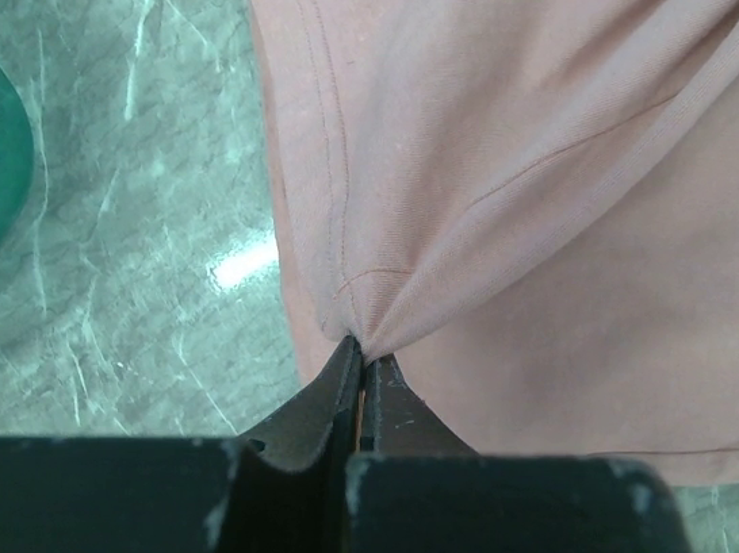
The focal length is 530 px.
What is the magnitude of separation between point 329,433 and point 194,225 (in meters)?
0.19

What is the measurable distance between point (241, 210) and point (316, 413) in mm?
167

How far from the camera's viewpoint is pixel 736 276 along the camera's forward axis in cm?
21.3

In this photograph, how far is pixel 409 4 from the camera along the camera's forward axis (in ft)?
0.62

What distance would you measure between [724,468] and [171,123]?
0.29 meters

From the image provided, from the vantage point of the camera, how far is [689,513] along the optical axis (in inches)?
8.88

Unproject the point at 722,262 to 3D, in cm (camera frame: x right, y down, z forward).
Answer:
(14.7, -0.6, 21.3)

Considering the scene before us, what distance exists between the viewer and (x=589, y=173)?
0.19m

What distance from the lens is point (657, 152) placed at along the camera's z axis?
0.19m

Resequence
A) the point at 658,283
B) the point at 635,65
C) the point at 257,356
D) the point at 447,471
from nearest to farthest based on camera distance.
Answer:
the point at 447,471, the point at 635,65, the point at 658,283, the point at 257,356

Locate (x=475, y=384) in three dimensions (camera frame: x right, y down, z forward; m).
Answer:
(0.047, 0.048, 0.234)

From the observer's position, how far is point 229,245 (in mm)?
244

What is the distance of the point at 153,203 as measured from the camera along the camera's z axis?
9.75 inches

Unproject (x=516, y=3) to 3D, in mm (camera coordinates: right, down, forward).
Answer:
(51, -95, 183)

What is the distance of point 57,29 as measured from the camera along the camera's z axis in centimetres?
24.7

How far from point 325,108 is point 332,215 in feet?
0.14

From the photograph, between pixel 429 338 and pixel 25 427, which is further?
pixel 25 427

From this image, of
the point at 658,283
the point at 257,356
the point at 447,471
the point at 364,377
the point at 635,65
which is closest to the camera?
the point at 447,471

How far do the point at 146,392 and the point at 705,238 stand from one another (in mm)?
261

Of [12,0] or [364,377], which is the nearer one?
[364,377]

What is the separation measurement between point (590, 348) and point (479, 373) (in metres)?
0.05

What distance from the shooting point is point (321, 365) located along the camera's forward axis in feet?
0.78
